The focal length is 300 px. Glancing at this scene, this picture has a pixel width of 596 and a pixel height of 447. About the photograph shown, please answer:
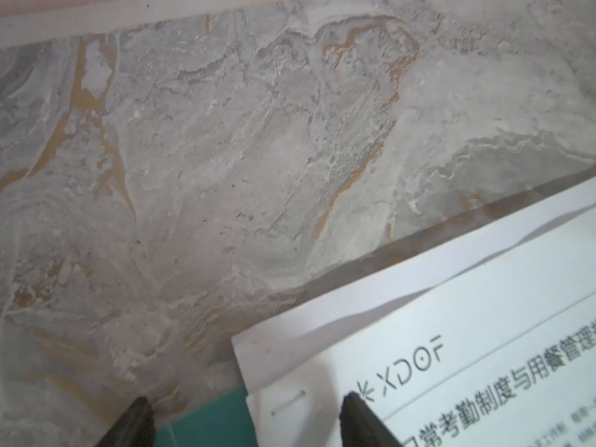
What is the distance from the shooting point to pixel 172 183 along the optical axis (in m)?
0.11

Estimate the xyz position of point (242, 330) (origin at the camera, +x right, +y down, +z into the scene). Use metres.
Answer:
(-0.021, 0.037, 0.105)

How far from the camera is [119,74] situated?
11.4cm

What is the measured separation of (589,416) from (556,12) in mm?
199

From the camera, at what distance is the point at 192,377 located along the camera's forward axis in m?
0.10

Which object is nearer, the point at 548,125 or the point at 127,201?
the point at 127,201

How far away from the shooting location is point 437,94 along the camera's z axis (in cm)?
16.3

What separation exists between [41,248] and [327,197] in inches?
4.34

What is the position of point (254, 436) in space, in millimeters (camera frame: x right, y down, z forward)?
(-15, 68, 95)

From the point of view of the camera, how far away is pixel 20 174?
0.304ft

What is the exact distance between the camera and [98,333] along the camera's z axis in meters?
0.09

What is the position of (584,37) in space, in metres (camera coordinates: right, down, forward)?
(0.158, -0.098, 0.207)

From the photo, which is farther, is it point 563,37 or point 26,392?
point 563,37

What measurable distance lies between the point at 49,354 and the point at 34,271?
2.7cm

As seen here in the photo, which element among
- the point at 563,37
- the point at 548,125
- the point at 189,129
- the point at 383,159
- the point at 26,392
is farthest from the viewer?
the point at 563,37

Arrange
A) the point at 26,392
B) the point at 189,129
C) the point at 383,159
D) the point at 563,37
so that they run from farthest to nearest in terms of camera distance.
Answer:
the point at 563,37 > the point at 383,159 > the point at 189,129 > the point at 26,392

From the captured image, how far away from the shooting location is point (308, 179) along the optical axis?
5.08 inches

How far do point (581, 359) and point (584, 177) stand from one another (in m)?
0.09

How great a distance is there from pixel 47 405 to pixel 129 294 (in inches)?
1.59

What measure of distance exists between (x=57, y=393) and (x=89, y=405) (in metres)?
0.01

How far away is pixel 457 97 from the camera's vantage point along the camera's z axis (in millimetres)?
166

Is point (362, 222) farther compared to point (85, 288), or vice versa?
point (362, 222)

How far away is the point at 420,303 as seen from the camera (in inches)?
4.97
